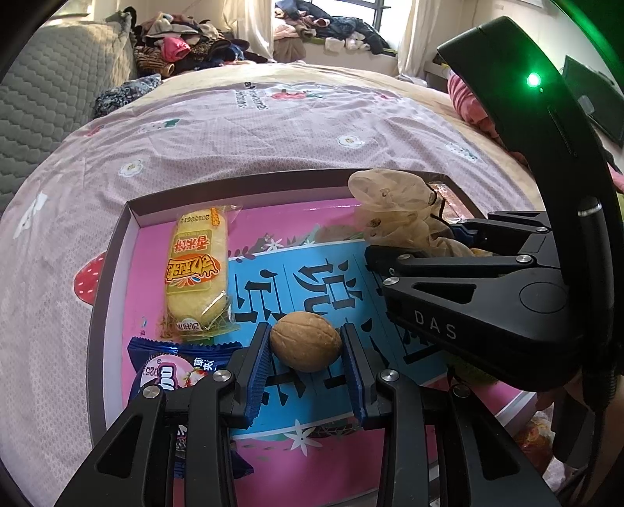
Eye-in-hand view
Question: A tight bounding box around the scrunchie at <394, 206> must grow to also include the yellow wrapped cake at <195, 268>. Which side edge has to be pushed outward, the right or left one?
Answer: Left

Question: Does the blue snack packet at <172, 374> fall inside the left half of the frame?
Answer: Yes

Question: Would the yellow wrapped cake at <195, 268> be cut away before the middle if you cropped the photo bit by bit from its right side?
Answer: No

